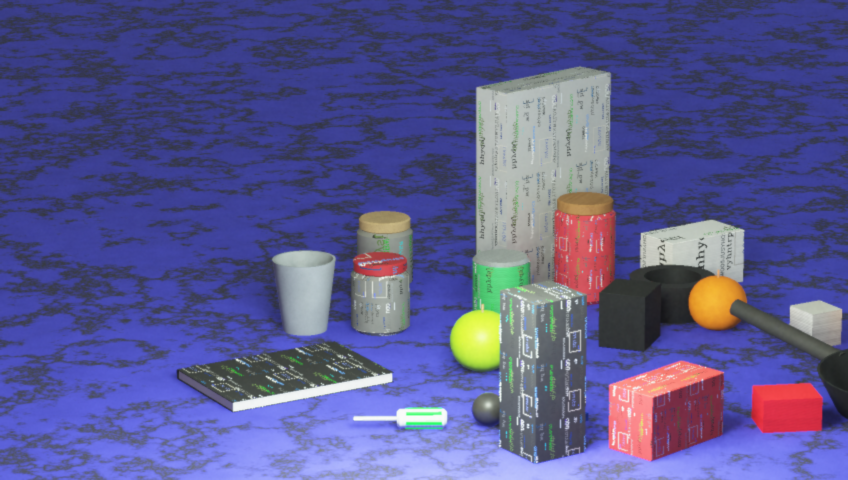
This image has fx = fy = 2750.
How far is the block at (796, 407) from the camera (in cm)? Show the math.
True size ~ 8.0 cm
Edges: (752, 409), (821, 406)
Size in the image = sqrt((821 - 752)**2 + (409 - 406)**2) = 69 px
Distance from the camera = focal length * true size / size in the image = 2750 * 8.0 / 69 = 318.8 cm
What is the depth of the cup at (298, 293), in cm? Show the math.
True size ~ 6.8 cm
Edges: (277, 293), (330, 293)
Size in the image = 330 - 277 = 53 px
Distance from the camera = focal length * true size / size in the image = 2750 * 6.8 / 53 = 352.8 cm
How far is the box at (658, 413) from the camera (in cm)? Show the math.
True size ~ 14.3 cm
Edges: (609, 430), (723, 391)
Size in the image = sqrt((723 - 609)**2 + (430 - 391)**2) = 120 px
Distance from the camera = focal length * true size / size in the image = 2750 * 14.3 / 120 = 327.7 cm
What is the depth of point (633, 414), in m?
3.08
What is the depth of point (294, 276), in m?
3.52
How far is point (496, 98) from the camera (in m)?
3.63
